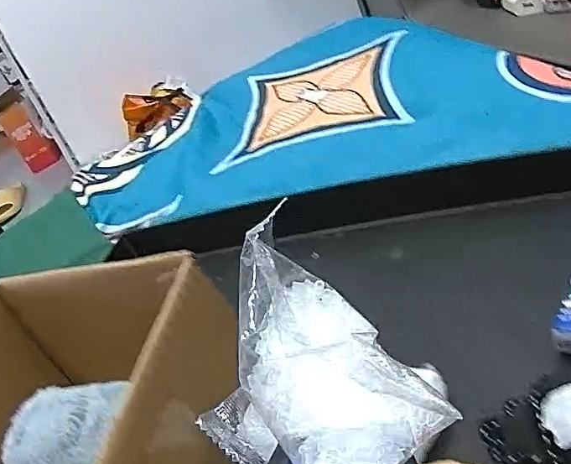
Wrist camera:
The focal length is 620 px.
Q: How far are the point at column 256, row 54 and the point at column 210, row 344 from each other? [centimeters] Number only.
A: 148.1
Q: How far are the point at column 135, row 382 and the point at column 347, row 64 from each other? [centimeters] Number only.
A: 46.4
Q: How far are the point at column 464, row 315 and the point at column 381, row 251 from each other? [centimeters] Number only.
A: 8.1
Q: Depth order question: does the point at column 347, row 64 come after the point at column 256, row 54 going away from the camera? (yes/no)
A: No
